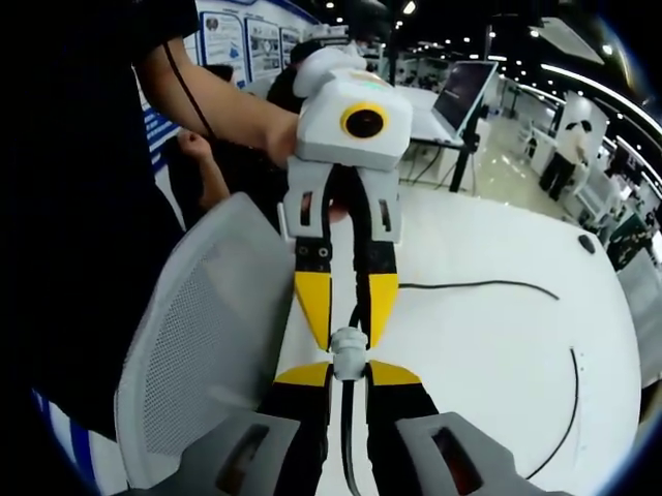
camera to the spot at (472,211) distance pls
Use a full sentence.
Looking through the camera, the spot at (472,211) is about 47.6 cm away.
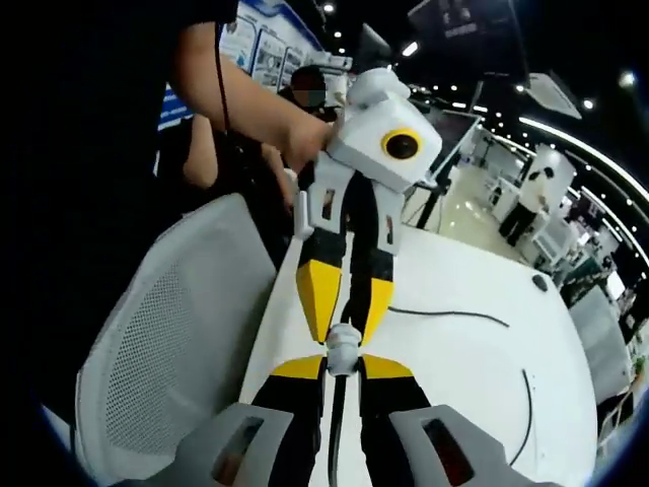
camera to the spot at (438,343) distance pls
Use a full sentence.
Looking through the camera, the spot at (438,343) is about 33.1 cm away.
